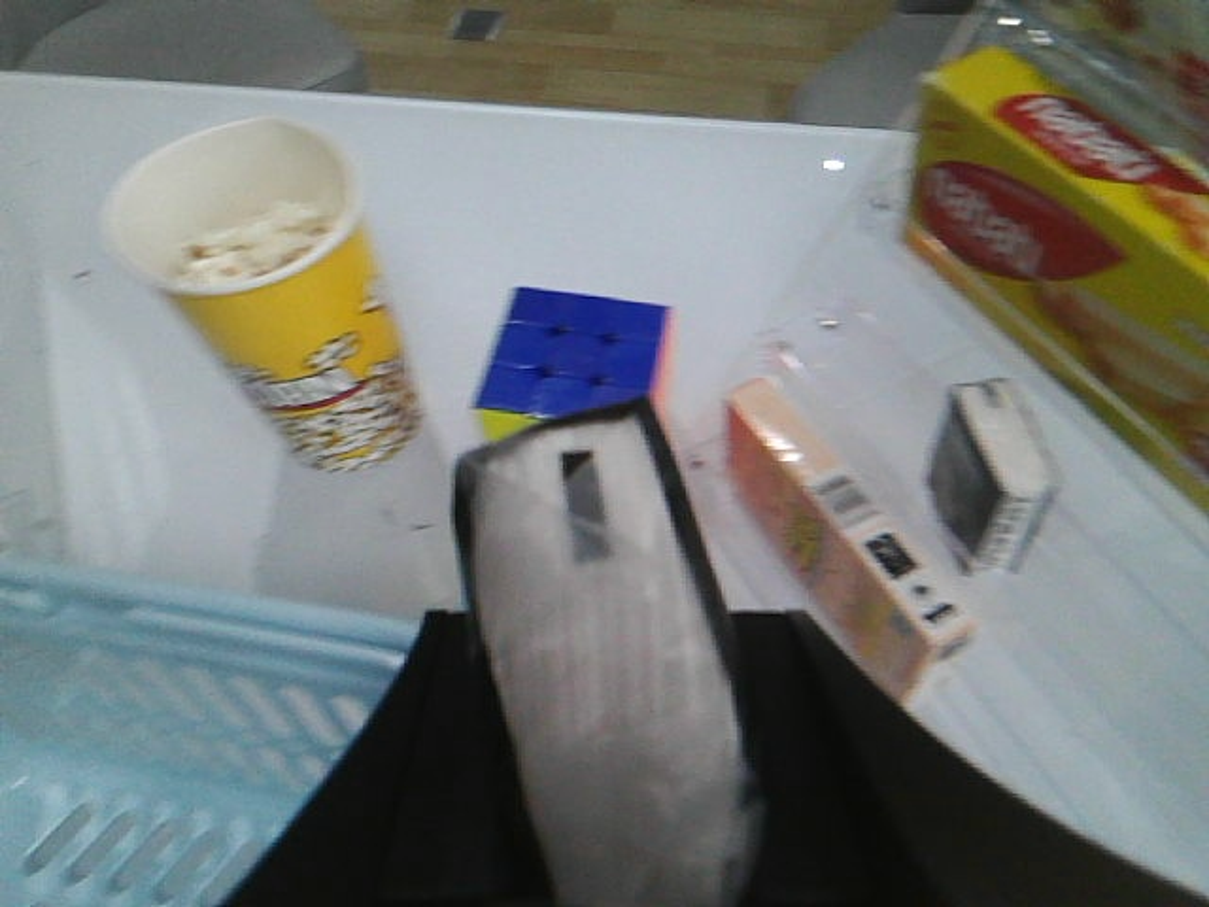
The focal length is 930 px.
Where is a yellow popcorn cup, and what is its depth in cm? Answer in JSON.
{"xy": [299, 331], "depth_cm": 44.0}
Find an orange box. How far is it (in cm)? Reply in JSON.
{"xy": [1064, 225], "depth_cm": 34.4}
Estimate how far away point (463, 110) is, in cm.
76.1
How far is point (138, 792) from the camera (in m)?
0.45
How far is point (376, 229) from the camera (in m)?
0.68
